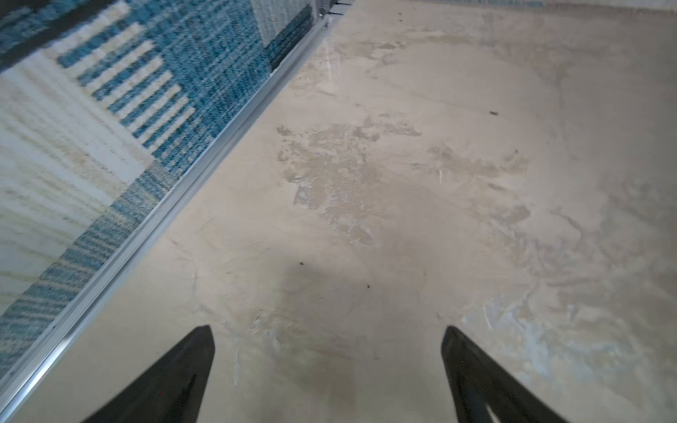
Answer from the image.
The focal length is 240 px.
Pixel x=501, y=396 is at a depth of 6.3 cm.
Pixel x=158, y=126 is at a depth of 24.7 cm.
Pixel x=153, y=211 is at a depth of 26.8 cm.
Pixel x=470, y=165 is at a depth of 18.7 cm.
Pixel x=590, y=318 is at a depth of 13.0 cm.
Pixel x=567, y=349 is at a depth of 12.5 cm.
